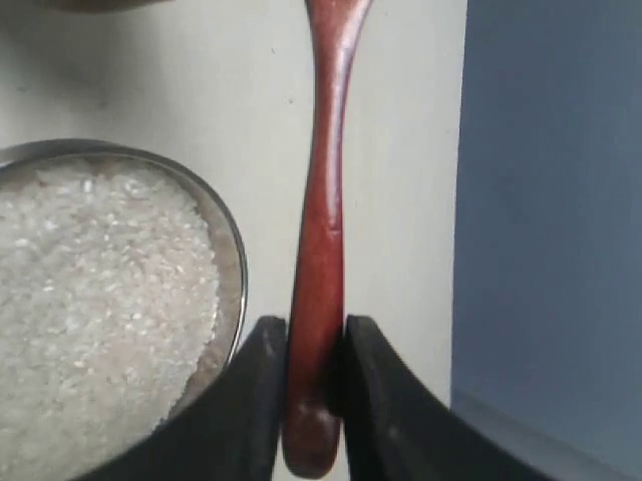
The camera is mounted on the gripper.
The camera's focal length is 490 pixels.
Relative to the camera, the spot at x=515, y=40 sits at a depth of 67 cm.
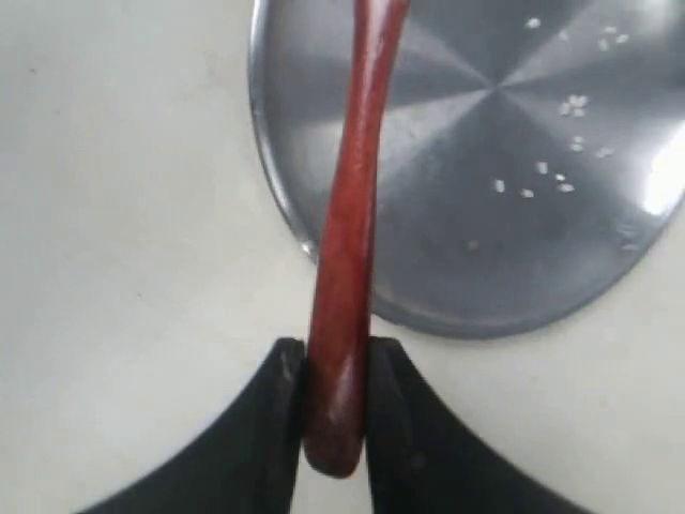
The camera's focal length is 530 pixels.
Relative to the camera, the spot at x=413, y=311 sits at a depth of 21 cm.
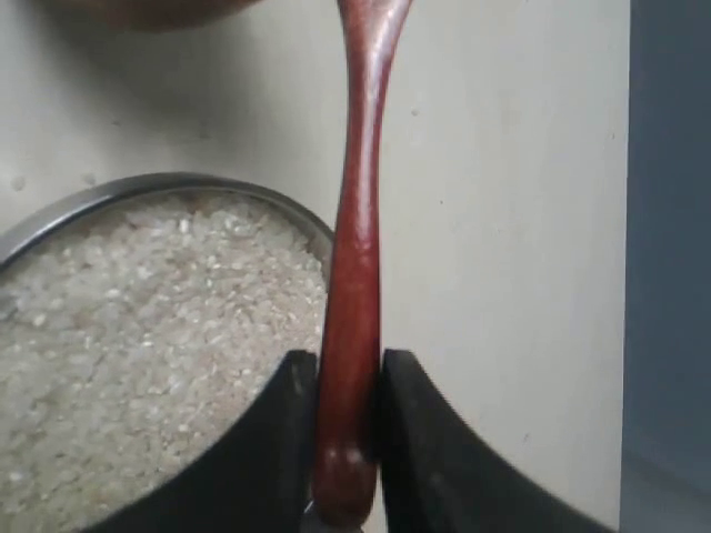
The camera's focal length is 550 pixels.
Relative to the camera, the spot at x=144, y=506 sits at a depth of 6 cm.
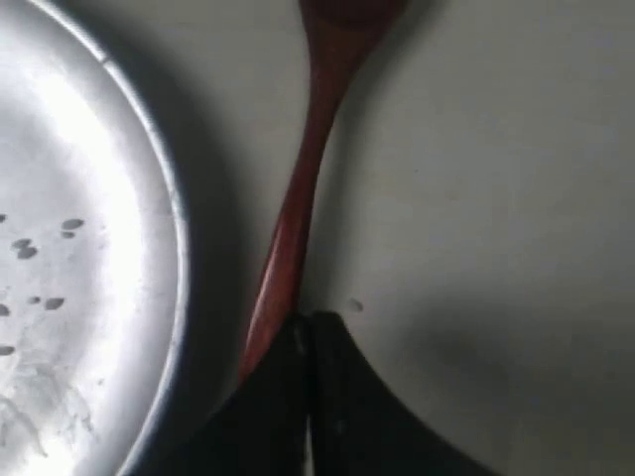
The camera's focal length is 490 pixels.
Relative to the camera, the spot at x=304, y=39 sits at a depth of 17 cm.
